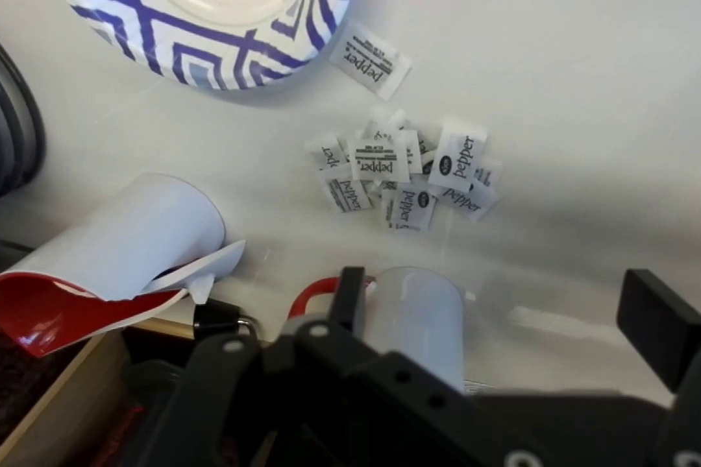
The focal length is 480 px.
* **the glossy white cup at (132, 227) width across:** 0.067 meters
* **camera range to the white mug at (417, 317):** 0.293 meters
